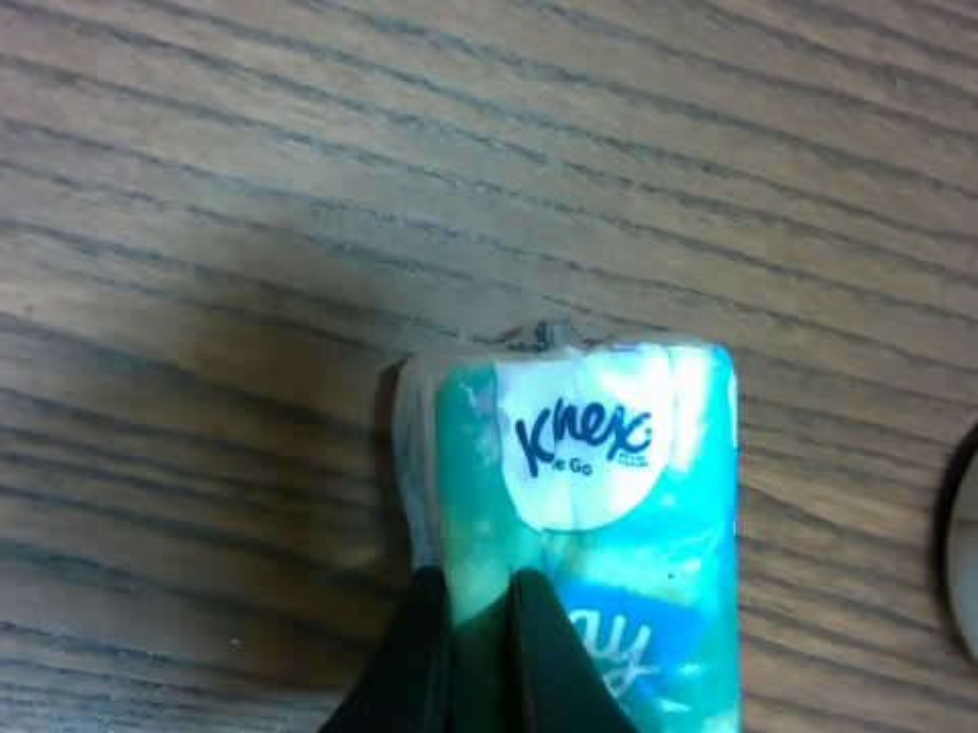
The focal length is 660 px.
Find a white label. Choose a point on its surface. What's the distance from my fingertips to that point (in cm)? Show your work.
Where the fingertips would meet: at (497, 606), depth ≈ 9.5 cm
White label: at (583, 406), depth ≈ 8.4 cm
Forward = object depth - fingertip depth = 8.4 - 9.5 = -1.1 cm
Right of the fingertips ≈ 1.1 cm
Down from the fingertips ≈ -2.9 cm
Straight-line distance = sqrt(forward^2 + right^2 + down^2) = sqrt((-1.1)^2 + 1.1^2 + (-2.9)^2) = 3.3 cm
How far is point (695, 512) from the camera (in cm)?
8.7
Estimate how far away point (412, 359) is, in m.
0.105
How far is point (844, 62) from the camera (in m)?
0.129
